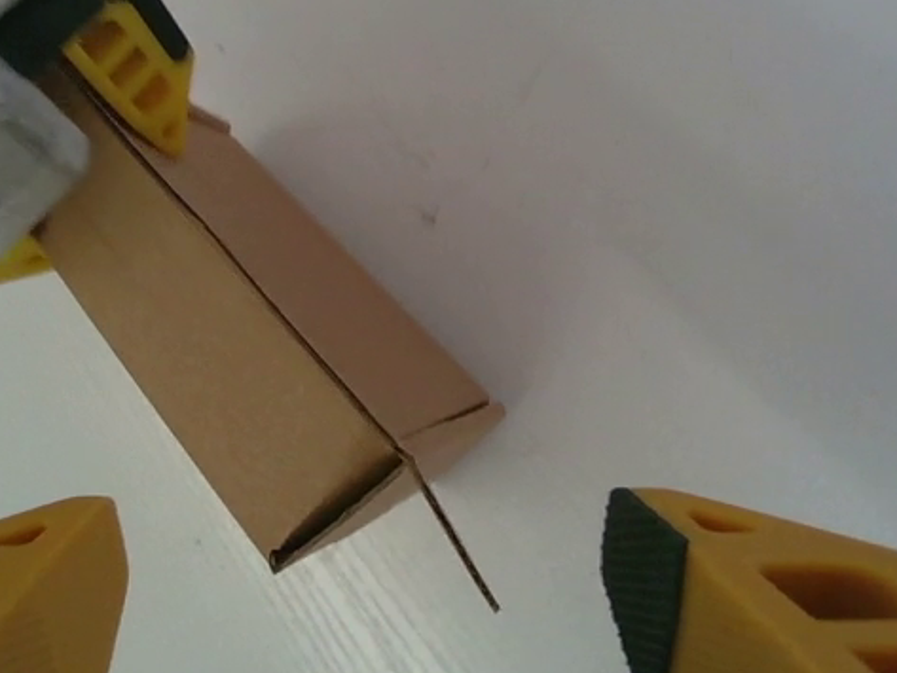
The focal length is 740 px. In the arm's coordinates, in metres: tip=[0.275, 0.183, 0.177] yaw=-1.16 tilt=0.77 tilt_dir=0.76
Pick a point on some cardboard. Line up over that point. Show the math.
Cardboard: at (311, 400)
Spot straight below the gripper: (535, 479)
Gap right in the picture ~ -0.033 m
Gap up in the picture ~ 0.021 m
Picture right, in the arm's axes = (cos(yaw), sin(yaw)) = (cos(-1.16), sin(-1.16)) = (0.399, -0.917)
Picture up, in the arm's axes = (-sin(yaw), cos(yaw)) = (0.917, 0.399)
Move = gap right * picture right + gap up * picture up = -0.033 * (0.399, -0.917) + 0.021 * (0.917, 0.399) = (0.006, 0.039) m
Goal = tip + move = (0.275, 0.183) + (0.006, 0.039) = (0.281, 0.222) m
Length of the move = sqrt(0.006**2 + 0.039**2) = 0.039 m
Lined up before the move (within 0.02 m)? 0.039 >= 0.02, so no
